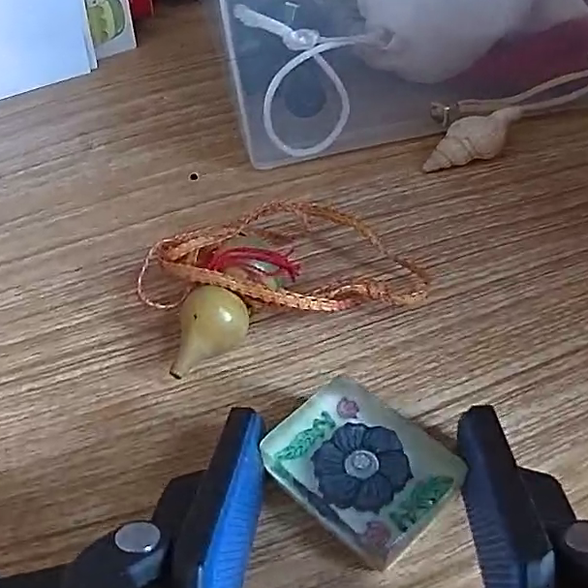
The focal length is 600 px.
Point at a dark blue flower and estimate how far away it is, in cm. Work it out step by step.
Position in the image: (362, 464)
Opposite edges: (331, 436), (390, 499)
Span in pixels = √((390 - 331)² + (499 - 436)²) = 86 px
Actual span ≈ 1.7 cm
Distance from the camera = focal length · actual span / span in pixels = 600 · 1.7 / 86 = 11.9 cm
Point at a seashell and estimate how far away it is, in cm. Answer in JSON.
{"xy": [470, 137], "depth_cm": 19.2}
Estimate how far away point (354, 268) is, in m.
0.165
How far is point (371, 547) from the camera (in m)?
0.103
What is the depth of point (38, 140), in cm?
21.9
